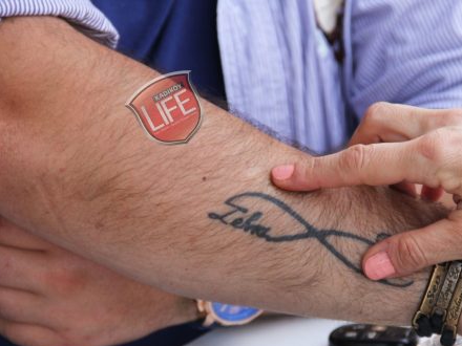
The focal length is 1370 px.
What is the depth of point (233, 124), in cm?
88.3
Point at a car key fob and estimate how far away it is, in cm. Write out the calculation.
Location: (373, 342)
Edge pixels: (329, 341), (417, 342)
Span in the image = sqrt((417 - 329)^2 + (342 - 341)^2) = 88 px
True span: about 6.1 cm
Distance = focal length * true span / span in the image = 1370 * 6.1 / 88 = 95.0 cm
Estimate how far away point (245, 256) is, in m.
0.858
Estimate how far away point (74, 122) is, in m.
0.846
